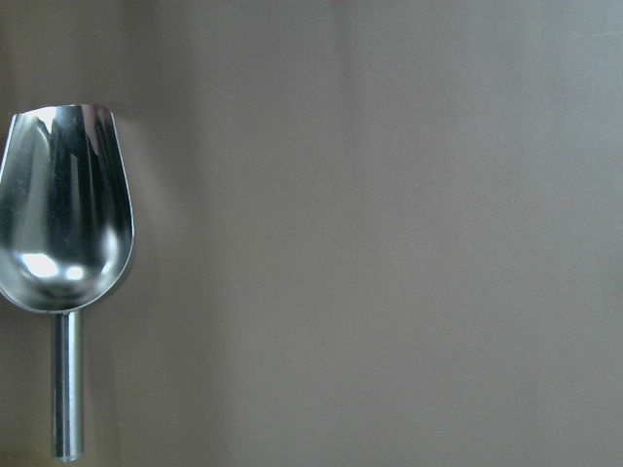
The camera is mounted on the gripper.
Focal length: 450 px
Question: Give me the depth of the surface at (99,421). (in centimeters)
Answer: Looks like 34.4 centimeters.

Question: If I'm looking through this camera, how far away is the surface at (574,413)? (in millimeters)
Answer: Approximately 353 millimeters.

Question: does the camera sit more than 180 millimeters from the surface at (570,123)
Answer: Yes.

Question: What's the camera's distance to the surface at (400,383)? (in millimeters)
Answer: Estimated at 348 millimeters.

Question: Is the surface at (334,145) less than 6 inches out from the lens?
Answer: No.

